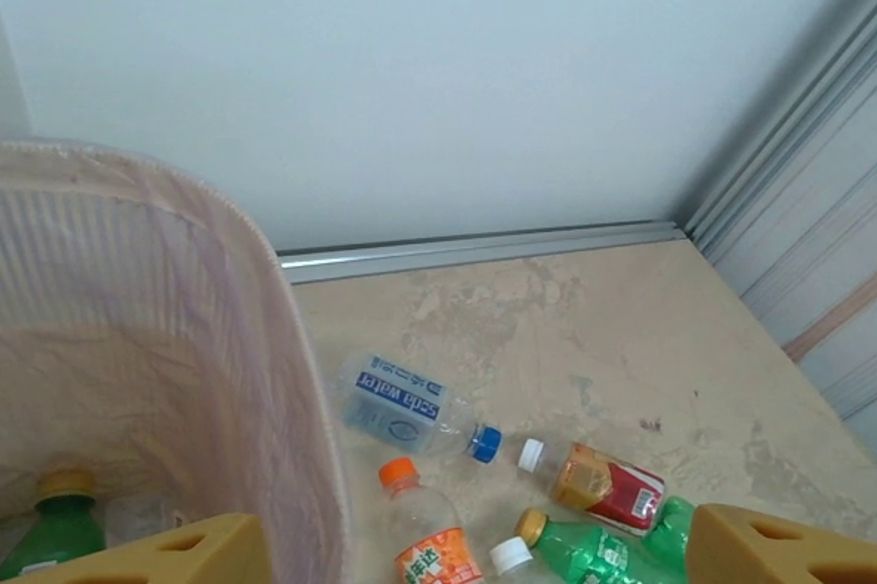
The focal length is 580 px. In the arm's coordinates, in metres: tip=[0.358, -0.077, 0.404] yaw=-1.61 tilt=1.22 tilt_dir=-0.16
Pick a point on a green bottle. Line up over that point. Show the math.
Green bottle: pixel (53, 527)
Spot straight below the gripper: below the image
Offset right in the image: about -0.163 m
Offset up in the image: about 0.108 m
Image right, in the arm's axes = (cos(yaw), sin(yaw)) = (cos(-1.61), sin(-1.61)) = (-0.039, -0.999)
Image up, in the arm's axes = (-sin(yaw), cos(yaw)) = (0.999, -0.039)
Move = offset right * image right + offset up * image up = -0.163 * (-0.039, -0.999) + 0.108 * (0.999, -0.039) = (0.114, 0.159) m
Target = tip + move = (0.358, -0.077) + (0.114, 0.159) = (0.472, 0.082) m
Length of the move = sqrt(0.114^2 + 0.159^2) = 0.196 m
Lined up already (within 0.02 m)? 0.196 >= 0.02, so no
